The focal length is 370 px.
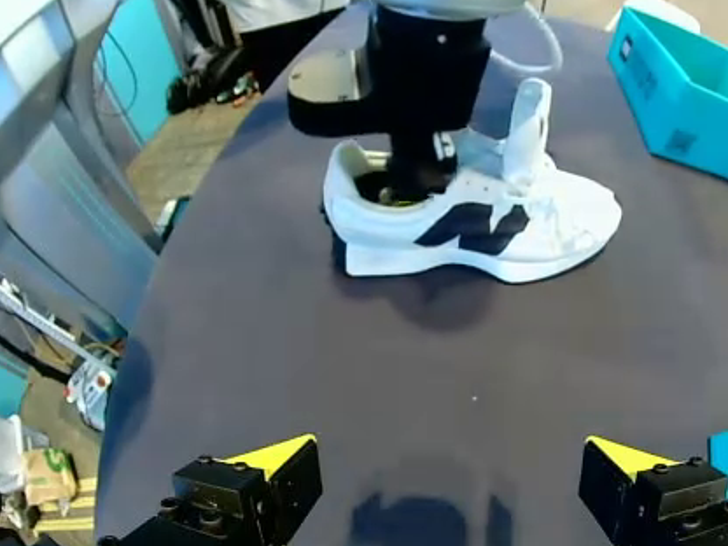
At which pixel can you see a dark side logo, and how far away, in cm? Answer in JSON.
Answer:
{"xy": [469, 219], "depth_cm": 29.1}

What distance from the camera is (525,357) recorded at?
29.2 centimetres

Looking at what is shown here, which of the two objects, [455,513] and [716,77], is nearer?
[455,513]

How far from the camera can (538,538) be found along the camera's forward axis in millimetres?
211

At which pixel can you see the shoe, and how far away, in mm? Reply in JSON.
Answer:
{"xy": [550, 219], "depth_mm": 294}

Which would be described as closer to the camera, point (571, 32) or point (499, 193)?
point (499, 193)

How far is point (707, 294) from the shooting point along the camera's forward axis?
11.03 inches

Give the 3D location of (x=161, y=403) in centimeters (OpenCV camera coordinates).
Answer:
(-22.2, 12.6, 33.1)

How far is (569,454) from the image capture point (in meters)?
0.241

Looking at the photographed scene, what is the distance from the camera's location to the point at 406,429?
281 millimetres

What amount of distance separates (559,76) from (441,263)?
0.477m

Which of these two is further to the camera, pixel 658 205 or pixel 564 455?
pixel 658 205

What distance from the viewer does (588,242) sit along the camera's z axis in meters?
0.298

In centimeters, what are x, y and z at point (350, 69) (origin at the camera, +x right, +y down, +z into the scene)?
(-1.5, -12.7, 20.7)

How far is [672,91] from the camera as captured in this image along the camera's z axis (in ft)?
1.064

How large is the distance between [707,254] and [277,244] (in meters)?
0.520

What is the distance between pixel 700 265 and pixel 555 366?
0.248m

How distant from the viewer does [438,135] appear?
221 mm
